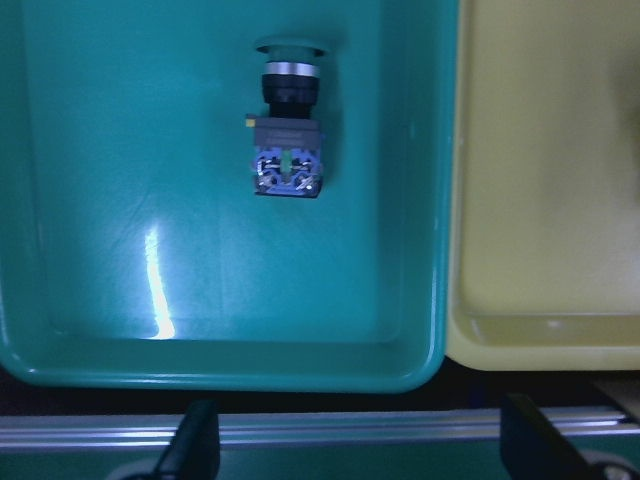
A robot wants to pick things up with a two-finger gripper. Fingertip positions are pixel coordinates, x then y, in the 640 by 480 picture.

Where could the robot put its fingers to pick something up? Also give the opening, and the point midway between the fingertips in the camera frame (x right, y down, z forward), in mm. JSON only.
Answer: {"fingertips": [[227, 133], [339, 127]], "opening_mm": 62, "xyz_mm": [-21, -60, 257]}

